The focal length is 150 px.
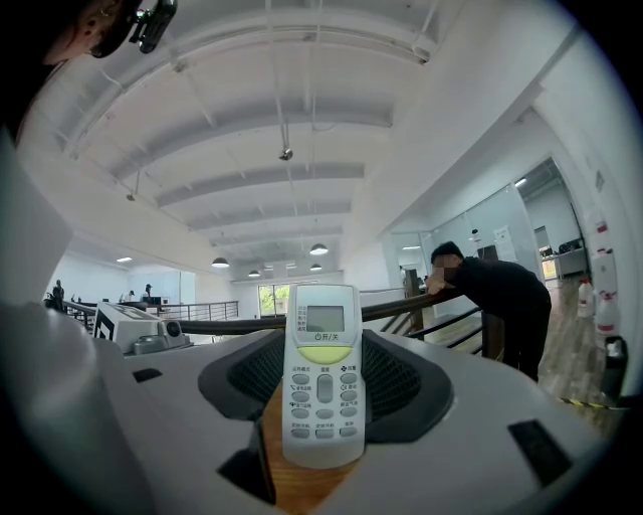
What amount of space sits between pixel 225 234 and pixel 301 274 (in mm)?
3249

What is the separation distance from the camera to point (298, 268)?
6.25m

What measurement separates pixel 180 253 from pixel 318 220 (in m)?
4.51

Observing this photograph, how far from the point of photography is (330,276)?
617.4 cm

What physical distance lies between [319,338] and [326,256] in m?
6.30

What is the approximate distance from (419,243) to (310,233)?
3.48m

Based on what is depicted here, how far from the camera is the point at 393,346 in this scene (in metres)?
0.07

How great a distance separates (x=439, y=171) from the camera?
1403 mm

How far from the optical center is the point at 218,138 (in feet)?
5.80

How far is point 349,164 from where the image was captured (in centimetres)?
309.4

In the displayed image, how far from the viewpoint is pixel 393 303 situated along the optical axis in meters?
0.84

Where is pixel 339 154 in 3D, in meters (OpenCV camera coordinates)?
(0.330, -2.129, 2.796)

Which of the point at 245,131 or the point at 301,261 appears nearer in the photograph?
the point at 245,131

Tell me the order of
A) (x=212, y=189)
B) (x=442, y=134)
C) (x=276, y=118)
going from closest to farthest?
(x=442, y=134), (x=276, y=118), (x=212, y=189)

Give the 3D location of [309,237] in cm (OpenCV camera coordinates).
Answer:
(-47.0, -71.3, 544.7)

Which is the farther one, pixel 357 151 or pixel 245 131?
pixel 357 151

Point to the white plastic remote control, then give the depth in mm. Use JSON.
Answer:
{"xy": [323, 373], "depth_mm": 78}

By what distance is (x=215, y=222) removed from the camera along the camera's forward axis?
3.99 meters
